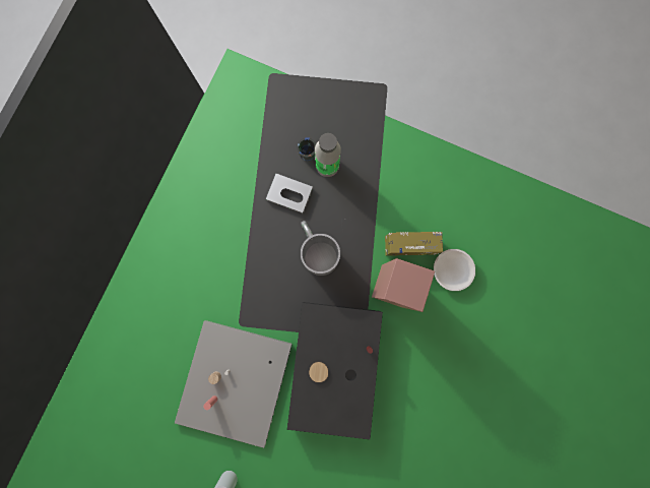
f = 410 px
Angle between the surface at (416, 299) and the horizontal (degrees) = 0
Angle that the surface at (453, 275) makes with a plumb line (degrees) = 89
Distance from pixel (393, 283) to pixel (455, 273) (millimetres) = 218
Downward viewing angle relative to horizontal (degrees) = 84
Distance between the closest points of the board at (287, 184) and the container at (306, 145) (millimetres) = 46
